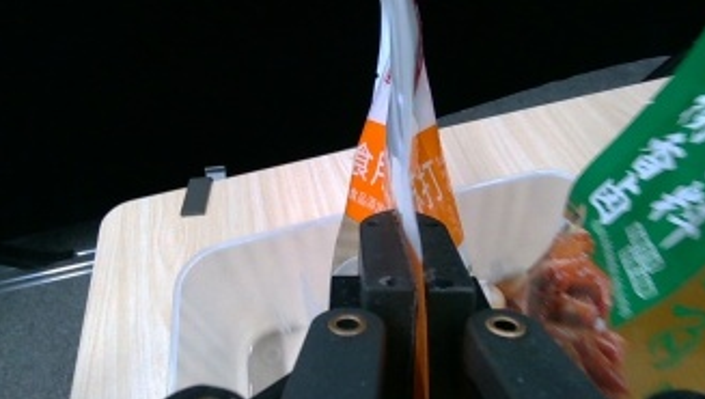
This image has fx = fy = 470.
Q: Which is nearest the camera out of the point at <39, 346> and the point at <272, 344>?
A: Pretty sure it's the point at <272, 344>.
Q: Give the depth of the point at <18, 221> relative to the camera. (Unit: cm)
A: It's 101.0 centimeters away.
Q: If I'm looking through this camera, how far away is the point at <61, 335>? (Unit: cm)
A: The depth is 107.3 centimeters.
Q: camera to the point at <445, 244> distance pls
(Unit: cm)
A: Estimated at 9.2 centimeters.
Q: Looking at this photo, would you say the point at <662, 26> is nearer to the camera than the point at <188, 238>?
A: No
Q: How far would I have to move to get from the point at <61, 335> to the point at <662, 26> in a straight line? (Unit: cm)
A: Close to 157.2 centimeters.
Q: How far off is the point at <188, 238> from the point at <445, 244>? (Unit: cm)
A: Straight line: 33.7 centimeters.
